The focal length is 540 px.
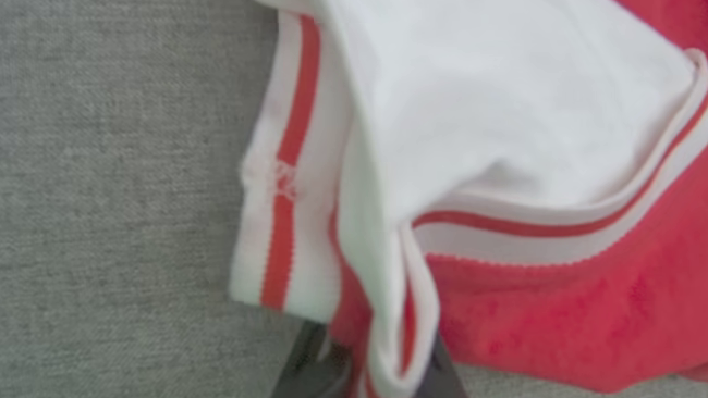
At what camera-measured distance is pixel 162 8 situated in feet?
0.416

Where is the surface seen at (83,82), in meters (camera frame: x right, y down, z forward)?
(-0.060, -0.026, 0.118)

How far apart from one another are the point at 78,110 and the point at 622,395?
163mm

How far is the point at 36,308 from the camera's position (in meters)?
0.108

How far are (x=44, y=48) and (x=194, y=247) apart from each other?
0.054 meters

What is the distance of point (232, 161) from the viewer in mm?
125

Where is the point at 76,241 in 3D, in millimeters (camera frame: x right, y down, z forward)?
(-60, 9, 112)

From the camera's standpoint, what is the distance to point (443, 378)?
0.253ft

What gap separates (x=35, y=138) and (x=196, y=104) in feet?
0.114

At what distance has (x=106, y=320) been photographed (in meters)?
0.111

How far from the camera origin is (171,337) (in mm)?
115

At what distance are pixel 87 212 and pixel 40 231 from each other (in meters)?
0.010

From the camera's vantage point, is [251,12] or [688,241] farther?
[688,241]

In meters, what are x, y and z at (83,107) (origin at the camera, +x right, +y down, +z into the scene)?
(-0.059, -0.020, 0.118)

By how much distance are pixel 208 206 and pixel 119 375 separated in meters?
0.042

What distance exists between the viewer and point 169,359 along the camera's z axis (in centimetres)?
11.4

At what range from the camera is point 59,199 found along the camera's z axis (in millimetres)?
113

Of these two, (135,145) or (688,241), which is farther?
(688,241)

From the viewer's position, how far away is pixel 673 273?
0.159m

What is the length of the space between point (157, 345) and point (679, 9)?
0.192 m
